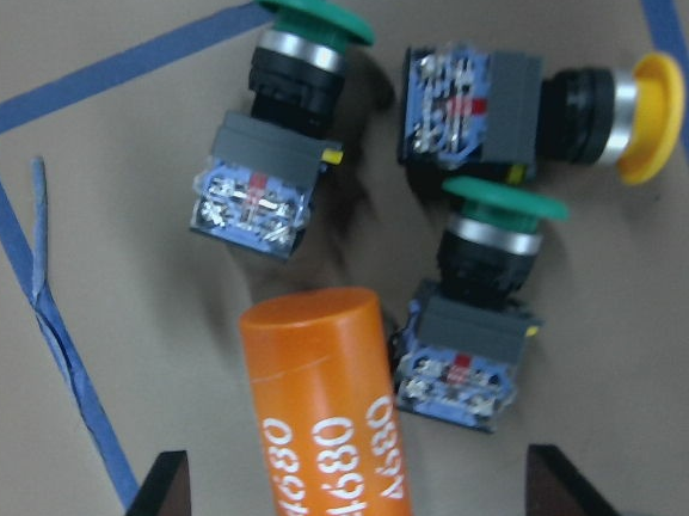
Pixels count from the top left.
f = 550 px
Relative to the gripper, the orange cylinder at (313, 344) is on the left.
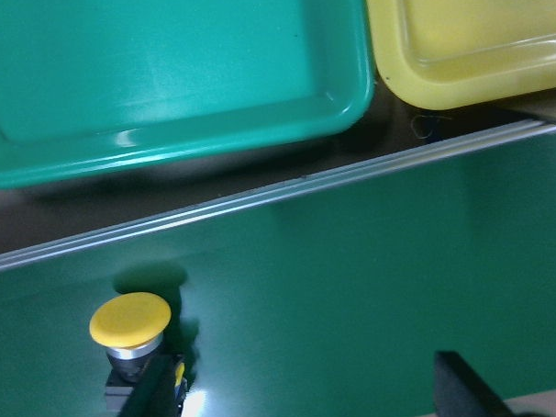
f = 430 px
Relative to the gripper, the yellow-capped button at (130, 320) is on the left.
